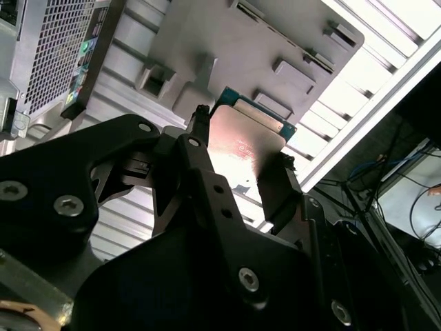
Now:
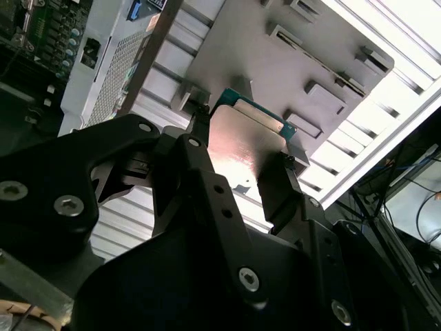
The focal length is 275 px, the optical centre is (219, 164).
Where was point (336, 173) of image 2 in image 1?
[312, 158]
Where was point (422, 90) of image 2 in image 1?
[396, 69]
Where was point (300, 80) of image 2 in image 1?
[267, 57]
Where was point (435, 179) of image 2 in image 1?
[428, 174]
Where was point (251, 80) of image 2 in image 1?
[215, 58]
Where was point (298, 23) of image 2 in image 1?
out of view
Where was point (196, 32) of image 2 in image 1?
[156, 6]
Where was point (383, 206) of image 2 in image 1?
[376, 202]
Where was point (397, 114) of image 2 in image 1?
[372, 94]
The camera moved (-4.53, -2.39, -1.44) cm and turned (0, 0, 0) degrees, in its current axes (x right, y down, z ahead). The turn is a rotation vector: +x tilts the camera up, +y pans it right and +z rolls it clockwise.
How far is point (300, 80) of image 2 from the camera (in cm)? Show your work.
In image 1: (267, 57)
Lens distortion: small
Without the rotation = (267, 57) rotated by (0, 0, 0) degrees = (267, 57)
Parallax in x = 267 − 300 = -33 px
Pixels from centre = 267 − 219 = 48 px
Depth = (focal length × move right − pixels from centre × move ahead) / parallax = (275 × (-4.53) − 48 × (-1.44)) / (-33) = (-1245.75 − (-69.12)) / (-33) = -1176.63 / (-33) = 35.7 cm
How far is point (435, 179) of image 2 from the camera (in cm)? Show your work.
In image 1: (428, 174)
Lens distortion: small
Without the rotation = (428, 174) rotated by (0, 0, 0) degrees = (428, 174)
Parallax in x = 428 − 435 = -7 px, too small to triangulate
Depth by eye ≈ 128.1 cm
